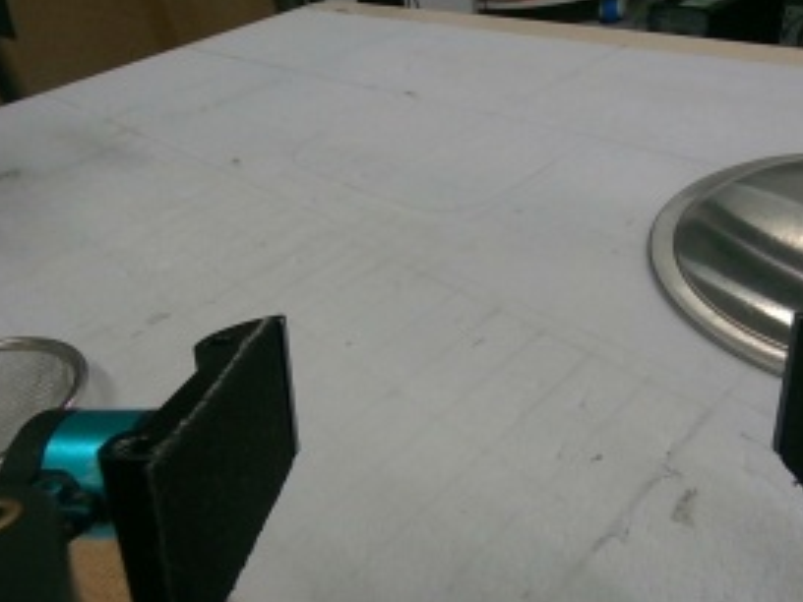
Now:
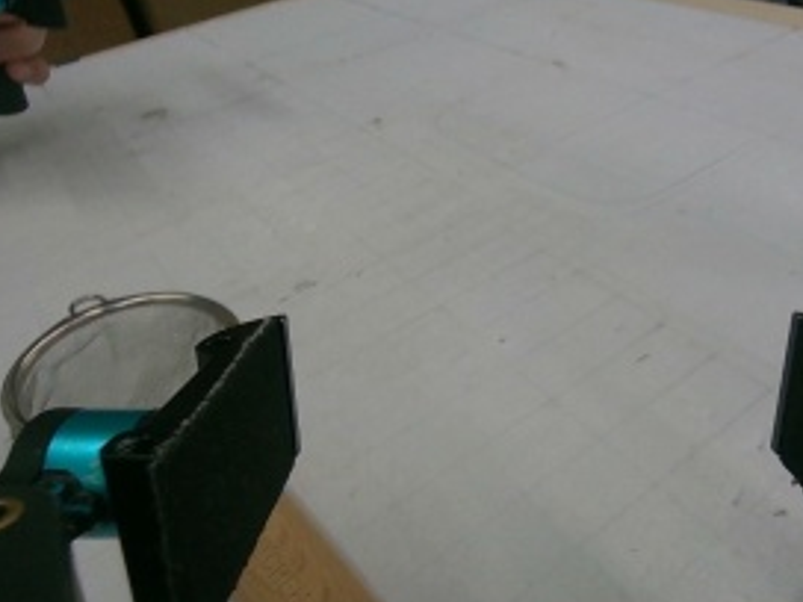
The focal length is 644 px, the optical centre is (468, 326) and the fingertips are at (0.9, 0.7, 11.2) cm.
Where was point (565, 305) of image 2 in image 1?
[408, 305]
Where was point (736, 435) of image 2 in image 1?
[560, 397]
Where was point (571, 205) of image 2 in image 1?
[417, 216]
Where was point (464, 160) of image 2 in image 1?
[318, 188]
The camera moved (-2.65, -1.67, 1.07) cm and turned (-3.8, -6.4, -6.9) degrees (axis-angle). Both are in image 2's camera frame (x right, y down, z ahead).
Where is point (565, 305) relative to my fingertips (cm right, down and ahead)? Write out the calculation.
Same point in image 1: (408, 305)
Lens distortion: small
Without the rotation = (408, 305) rotated by (3.8, 6.4, 6.9) degrees = (485, 260)
Disparity in x = 485 - 565 = -80 px
Pixels from centre = 485 - 468 = 17 px
Depth = (focal length * move right - pixels from centre * move ahead) / disparity = (644 * (-2.65) - 17 * 1.07) / (-80) = (-1706.6 - 18.19) / (-80) = -1724.79 / (-80) = 21.6 cm
Right of the camera = (x - centre x) * depth / focal length = (565 - 468) * 21.6 / 644 = 3.3 cm
Down from the camera = (y - centre y) * depth / focal length = (305 - 326) * 21.6 / 644 = -0.7 cm
From the fingertips = (right, down, depth) - fingertips = (3.3, -0.7, 21.6) - (0.9, 0.7, 11.2) = (2.4, -1.4, 10.4) cm
Would the fingertips close on that exact spot? no
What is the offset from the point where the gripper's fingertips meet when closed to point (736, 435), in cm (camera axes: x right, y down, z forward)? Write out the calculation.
Same point in image 1: (560, 397)
Lens distortion: small
Without the rotation = (560, 397) rotated by (3.8, 6.4, 6.9) degrees = (627, 370)
Disparity in x = 627 - 736 = -109 px
Pixels from centre = 627 - 468 = 159 px
Depth = (focal length * move right - pixels from centre * move ahead) / disparity = (644 * (-2.65) - 159 * 1.07) / (-109) = (-1706.6 - 170.13) / (-109) = -1876.73 / (-109) = 17.2 cm
Right of the camera = (x - centre x) * depth / focal length = (736 - 468) * 17.2 / 644 = 7.2 cm
Down from the camera = (y - centre y) * depth / focal length = (435 - 326) * 17.2 / 644 = 2.9 cm
From the fingertips = (right, down, depth) - fingertips = (7.2, 2.9, 17.2) - (0.9, 0.7, 11.2) = (6.3, 2.2, 6.0) cm
Would the fingertips close on that exact spot? no
